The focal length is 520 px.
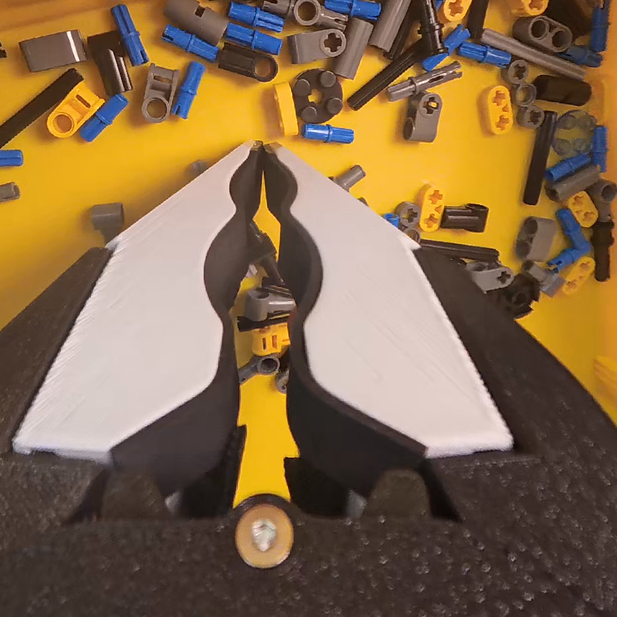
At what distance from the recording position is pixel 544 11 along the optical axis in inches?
5.85

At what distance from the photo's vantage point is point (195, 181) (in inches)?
4.28

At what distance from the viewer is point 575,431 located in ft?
0.240

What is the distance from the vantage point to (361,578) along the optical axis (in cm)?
5.6

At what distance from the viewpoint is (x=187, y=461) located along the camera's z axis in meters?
0.076

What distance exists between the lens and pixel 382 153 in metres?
0.158

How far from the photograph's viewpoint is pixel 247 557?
0.186 feet

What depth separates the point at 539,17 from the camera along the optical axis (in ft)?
0.467

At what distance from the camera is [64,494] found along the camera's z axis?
0.062m
